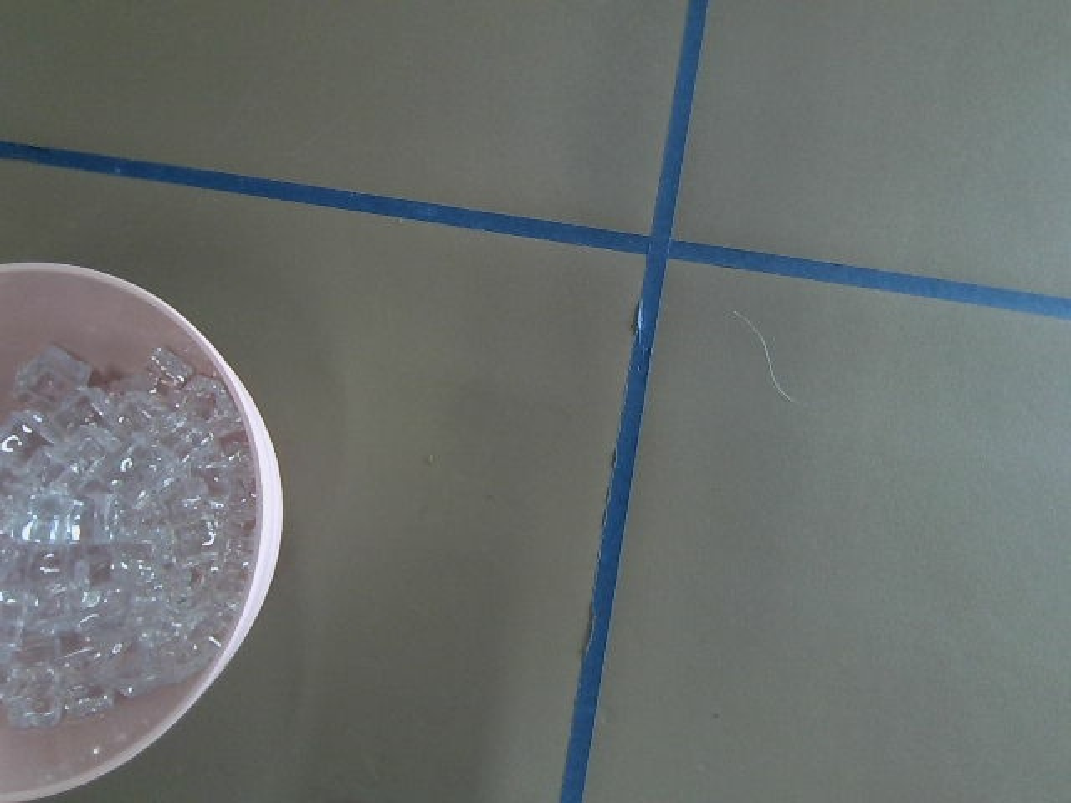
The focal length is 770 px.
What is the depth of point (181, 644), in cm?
33.6
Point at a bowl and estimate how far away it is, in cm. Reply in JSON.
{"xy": [84, 310], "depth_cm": 33.1}
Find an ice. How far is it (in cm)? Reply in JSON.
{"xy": [128, 480], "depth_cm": 34.1}
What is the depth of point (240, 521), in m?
0.35
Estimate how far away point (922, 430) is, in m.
0.38
